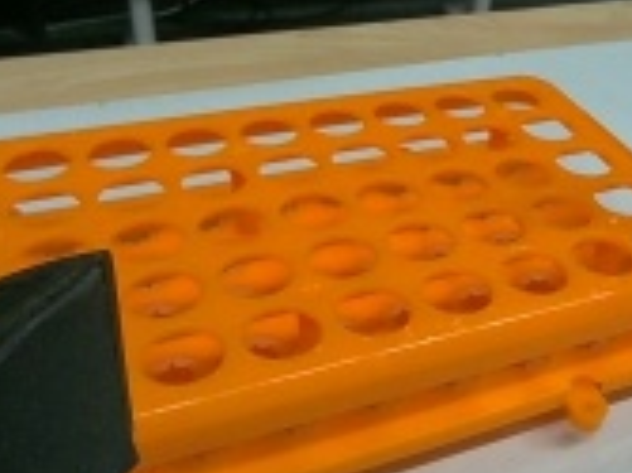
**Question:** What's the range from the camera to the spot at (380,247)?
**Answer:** Close to 218 millimetres.

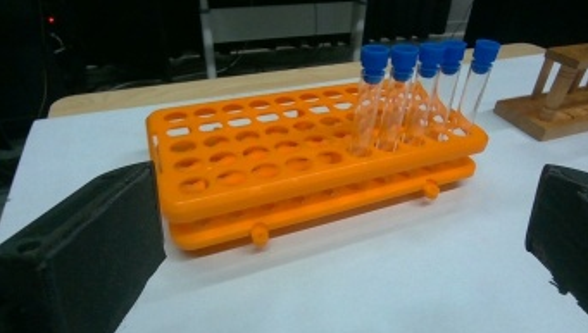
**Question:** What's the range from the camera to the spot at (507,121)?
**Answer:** Close to 401 millimetres.

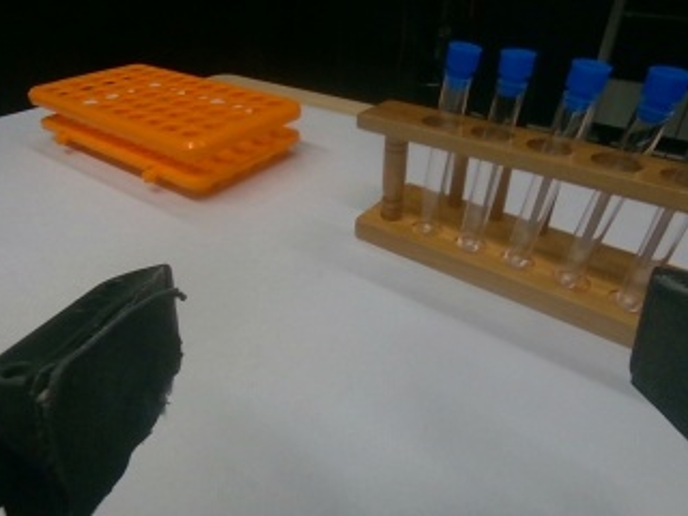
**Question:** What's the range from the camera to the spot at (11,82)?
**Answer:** Close to 1112 millimetres.

